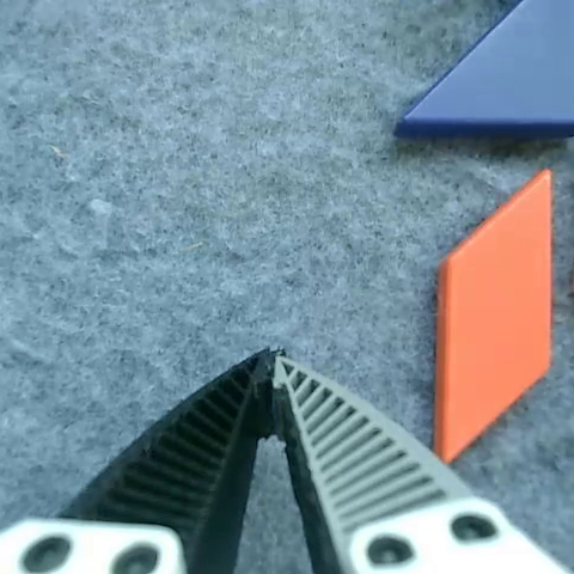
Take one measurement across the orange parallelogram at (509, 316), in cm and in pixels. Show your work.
Actual span: about 2.6 cm
Endpoints: (438, 314), (552, 318)
Span in pixels = sqrt((552 - 438)^2 + (318 - 314)^2) = 114 px
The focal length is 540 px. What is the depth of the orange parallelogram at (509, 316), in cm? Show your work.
Distance = focal length * actual span / span in pixels = 540 * 2.6 / 114 = 12.3 cm
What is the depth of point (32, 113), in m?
0.139
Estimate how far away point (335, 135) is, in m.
0.139
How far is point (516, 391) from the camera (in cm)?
12.6
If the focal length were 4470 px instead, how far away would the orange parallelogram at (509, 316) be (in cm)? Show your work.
Distance = focal length * actual span / span in pixels = 4470 * 2.6 / 114 = 101.9 cm
